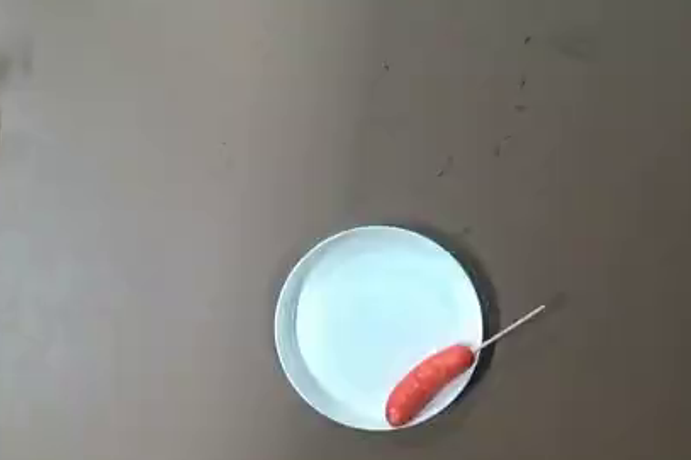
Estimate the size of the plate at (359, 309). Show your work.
Real size ≈ 18.2 cm
Opposite edges: (297, 392), (444, 248)
Apparent size = sqrt((444 - 297)^2 + (392 - 248)^2) = 206 px
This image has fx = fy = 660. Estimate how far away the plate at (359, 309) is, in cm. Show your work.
Distance = focal length * real size / apparent size = 660 * 18.2 / 206 = 58.3 cm
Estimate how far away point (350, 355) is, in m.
0.594
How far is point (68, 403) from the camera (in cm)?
60.8
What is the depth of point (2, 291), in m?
0.592
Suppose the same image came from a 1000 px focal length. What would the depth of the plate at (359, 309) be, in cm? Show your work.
Distance = focal length * real size / apparent size = 1000 * 18.2 / 206 = 88.3 cm
